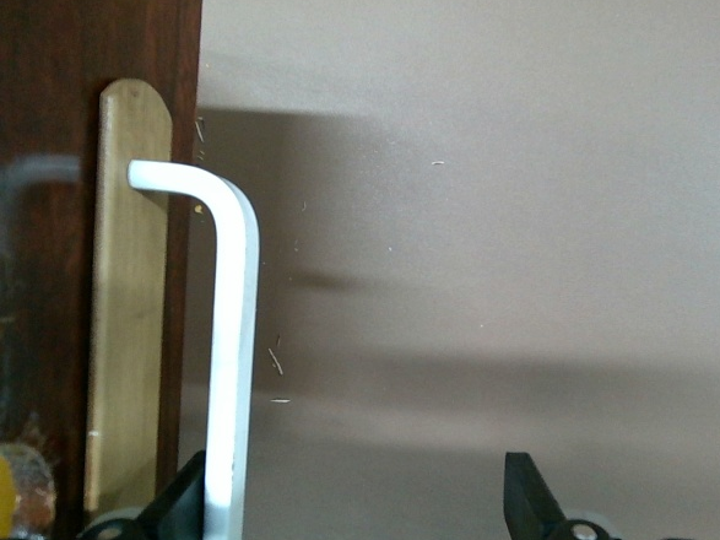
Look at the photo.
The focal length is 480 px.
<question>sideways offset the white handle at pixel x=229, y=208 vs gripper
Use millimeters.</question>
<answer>Left 32 mm</answer>
